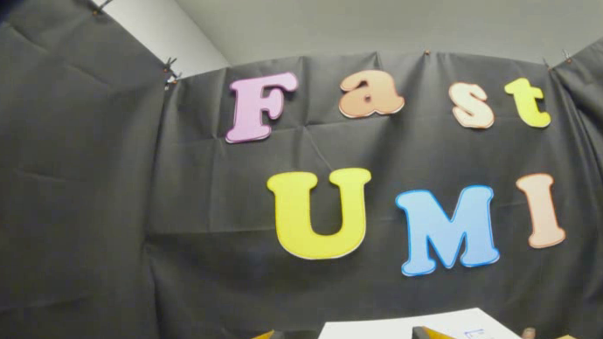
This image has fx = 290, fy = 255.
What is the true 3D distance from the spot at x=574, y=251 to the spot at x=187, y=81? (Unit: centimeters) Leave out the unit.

185

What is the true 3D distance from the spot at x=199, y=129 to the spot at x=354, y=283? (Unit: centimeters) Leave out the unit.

88

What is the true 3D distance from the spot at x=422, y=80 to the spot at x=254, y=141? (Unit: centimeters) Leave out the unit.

74

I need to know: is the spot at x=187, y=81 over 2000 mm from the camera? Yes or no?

No.

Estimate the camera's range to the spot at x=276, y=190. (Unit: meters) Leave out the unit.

0.94

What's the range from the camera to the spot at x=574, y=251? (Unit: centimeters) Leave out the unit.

63

